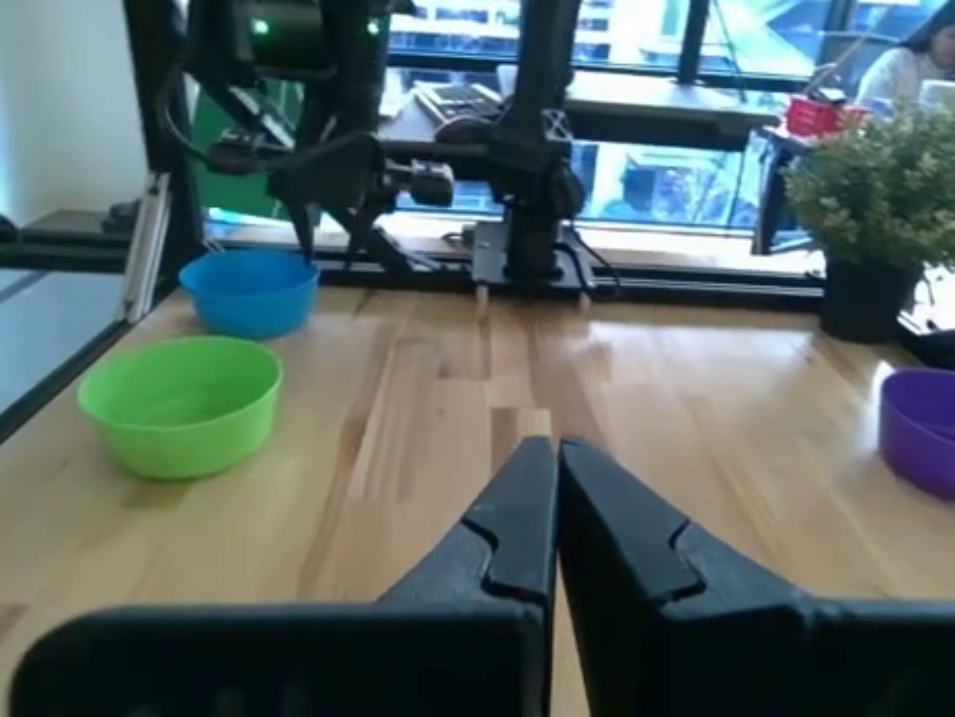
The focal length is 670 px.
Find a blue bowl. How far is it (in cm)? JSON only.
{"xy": [245, 307], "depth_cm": 55.4}
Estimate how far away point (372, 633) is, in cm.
3.4
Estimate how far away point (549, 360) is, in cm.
57.4
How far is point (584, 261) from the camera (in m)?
0.73
